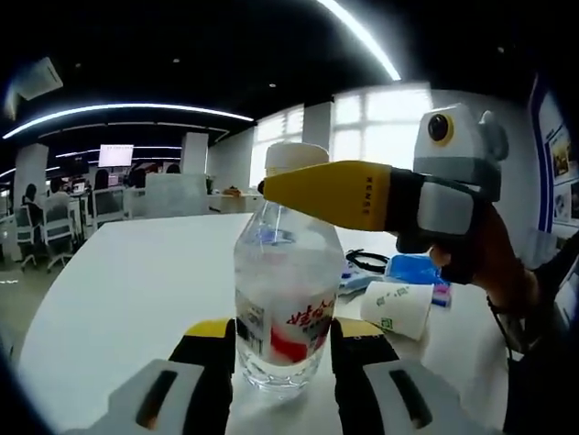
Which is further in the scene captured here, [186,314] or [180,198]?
[180,198]

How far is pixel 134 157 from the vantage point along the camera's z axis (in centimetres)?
406.7

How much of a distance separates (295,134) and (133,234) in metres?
3.42

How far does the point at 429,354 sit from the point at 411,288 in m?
0.09

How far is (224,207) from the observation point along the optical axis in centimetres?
319.7

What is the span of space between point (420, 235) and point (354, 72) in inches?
128.95

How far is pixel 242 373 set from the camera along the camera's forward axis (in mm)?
127

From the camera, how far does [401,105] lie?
6.388 ft

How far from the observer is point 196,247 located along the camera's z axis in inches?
18.00

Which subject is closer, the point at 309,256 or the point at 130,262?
the point at 309,256

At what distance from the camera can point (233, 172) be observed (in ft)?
16.74

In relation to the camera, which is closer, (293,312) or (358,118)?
(293,312)

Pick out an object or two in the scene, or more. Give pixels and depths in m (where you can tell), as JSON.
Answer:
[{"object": "white cap", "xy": [296, 157], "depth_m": 0.090}, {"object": "blue packet", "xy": [415, 269], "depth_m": 0.294}, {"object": "white table", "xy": [126, 281], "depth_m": 0.236}, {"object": "water bottle", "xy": [285, 299]}, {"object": "paper cup", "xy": [397, 308], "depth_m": 0.168}]

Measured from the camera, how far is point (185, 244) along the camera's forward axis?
47.4cm

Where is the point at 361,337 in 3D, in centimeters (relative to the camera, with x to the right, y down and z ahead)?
(3.5, 5.8, 7.7)

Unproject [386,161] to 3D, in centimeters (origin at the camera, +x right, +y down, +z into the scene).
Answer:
(124.4, -74.4, 221.8)

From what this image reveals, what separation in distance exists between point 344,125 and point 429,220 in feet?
10.03

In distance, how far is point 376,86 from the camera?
2.18 meters
